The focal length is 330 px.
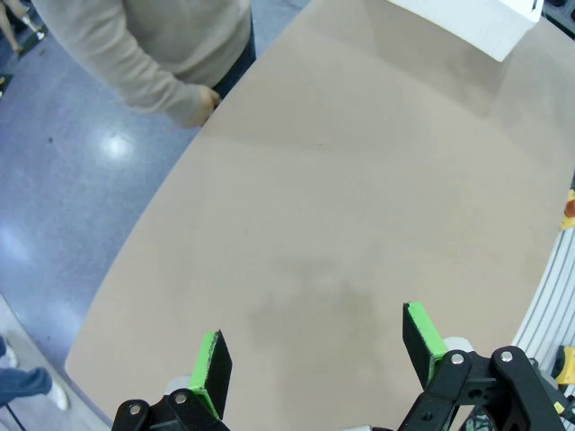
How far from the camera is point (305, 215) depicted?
46.6cm

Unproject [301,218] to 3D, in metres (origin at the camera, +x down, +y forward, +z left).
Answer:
(-0.004, 0.466, -0.017)

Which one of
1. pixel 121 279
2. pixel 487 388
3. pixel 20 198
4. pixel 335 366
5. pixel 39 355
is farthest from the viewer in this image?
pixel 20 198

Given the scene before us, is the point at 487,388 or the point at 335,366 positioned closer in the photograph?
the point at 487,388

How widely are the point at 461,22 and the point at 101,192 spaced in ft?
5.664

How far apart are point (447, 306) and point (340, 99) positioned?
1.172 feet

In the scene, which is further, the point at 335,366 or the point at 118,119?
the point at 118,119

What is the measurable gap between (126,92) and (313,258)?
15.66 inches

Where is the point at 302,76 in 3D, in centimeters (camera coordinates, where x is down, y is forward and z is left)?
(-24.1, 50.9, -2.2)

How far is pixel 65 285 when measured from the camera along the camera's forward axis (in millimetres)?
1485

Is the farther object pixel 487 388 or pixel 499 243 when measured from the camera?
pixel 499 243

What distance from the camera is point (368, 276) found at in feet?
1.451

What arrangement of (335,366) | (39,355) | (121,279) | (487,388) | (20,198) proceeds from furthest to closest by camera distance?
(20,198) > (39,355) > (121,279) > (335,366) > (487,388)

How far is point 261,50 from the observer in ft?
5.015

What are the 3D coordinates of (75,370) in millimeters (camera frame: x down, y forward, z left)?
(269, 456, 384)

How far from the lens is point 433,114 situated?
47.5 cm

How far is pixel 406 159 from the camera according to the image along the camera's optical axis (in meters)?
0.466

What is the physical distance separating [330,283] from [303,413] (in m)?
0.196

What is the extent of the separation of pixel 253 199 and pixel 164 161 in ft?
4.028

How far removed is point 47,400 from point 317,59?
2.167 m

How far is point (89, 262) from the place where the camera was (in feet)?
4.871

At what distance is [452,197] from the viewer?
0.449 metres

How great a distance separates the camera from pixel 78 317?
143.7 centimetres
